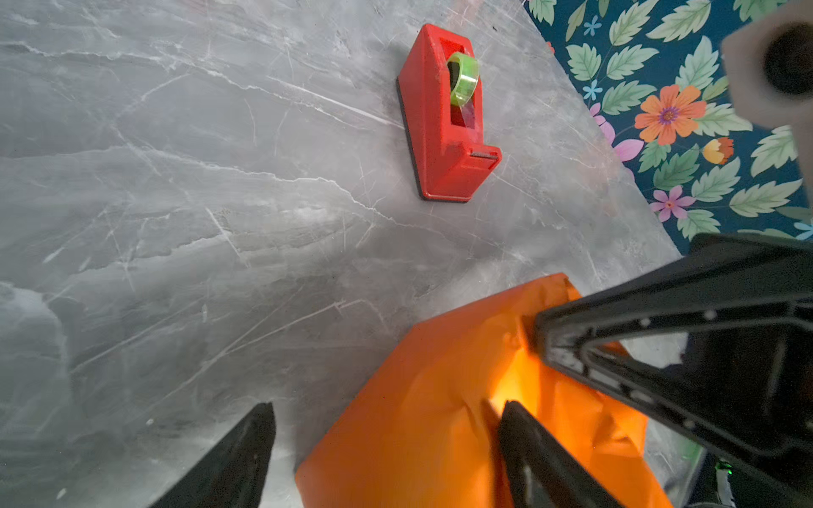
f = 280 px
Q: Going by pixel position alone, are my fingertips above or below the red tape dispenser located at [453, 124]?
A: below
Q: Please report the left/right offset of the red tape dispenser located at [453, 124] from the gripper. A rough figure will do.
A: 6 centimetres right
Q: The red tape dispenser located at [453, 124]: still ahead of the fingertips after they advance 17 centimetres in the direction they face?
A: yes
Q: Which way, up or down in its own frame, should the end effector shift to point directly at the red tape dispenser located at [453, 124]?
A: up
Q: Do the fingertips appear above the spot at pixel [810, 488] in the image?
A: yes
